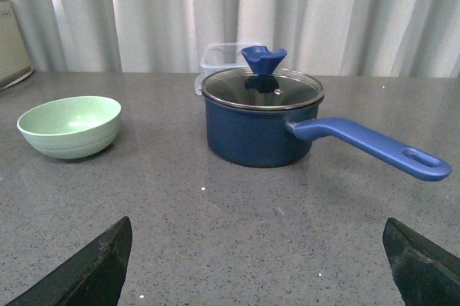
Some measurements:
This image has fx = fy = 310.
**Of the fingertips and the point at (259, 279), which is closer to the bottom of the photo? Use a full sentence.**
The point at (259, 279) is closer to the bottom edge than the fingertips.

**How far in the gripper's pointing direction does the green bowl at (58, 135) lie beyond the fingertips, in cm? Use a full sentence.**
Measured along the approach axis, the fingertips are short of the green bowl at (58, 135) by 26 cm.

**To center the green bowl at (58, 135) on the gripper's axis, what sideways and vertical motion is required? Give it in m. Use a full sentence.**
In the tool frame, pointing the fingers straight at the green bowl at (58, 135) calls for a shift of 0.22 m left and 0.10 m down.

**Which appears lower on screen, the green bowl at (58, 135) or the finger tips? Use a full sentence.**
The finger tips are lower in the picture.

